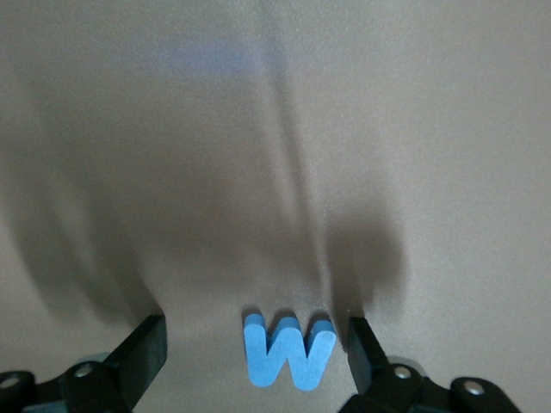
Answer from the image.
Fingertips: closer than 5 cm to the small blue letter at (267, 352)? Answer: yep
